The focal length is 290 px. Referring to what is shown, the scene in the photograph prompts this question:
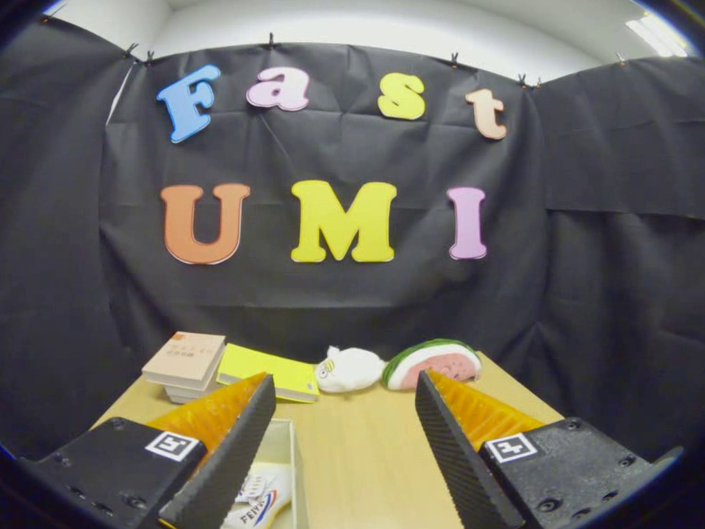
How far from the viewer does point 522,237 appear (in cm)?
105.9

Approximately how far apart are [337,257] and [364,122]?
0.546 metres

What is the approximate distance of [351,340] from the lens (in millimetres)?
993

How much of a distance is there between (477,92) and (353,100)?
1.838 ft

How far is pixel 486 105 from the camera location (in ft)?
3.085

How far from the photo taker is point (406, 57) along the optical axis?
846 millimetres

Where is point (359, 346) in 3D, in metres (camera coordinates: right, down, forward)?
(0.026, 0.336, 1.002)

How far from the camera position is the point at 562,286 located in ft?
3.256

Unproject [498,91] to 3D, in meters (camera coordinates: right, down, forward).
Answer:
(0.667, -0.894, 0.949)

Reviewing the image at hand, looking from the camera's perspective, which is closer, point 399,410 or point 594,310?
point 399,410

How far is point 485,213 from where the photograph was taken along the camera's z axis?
39.86 inches

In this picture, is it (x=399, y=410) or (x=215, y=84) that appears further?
(x=215, y=84)

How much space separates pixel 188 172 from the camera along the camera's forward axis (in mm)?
827

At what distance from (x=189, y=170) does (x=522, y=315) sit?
1.473m

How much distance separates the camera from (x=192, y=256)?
0.876 meters

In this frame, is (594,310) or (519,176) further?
(519,176)

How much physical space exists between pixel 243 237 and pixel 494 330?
1063mm
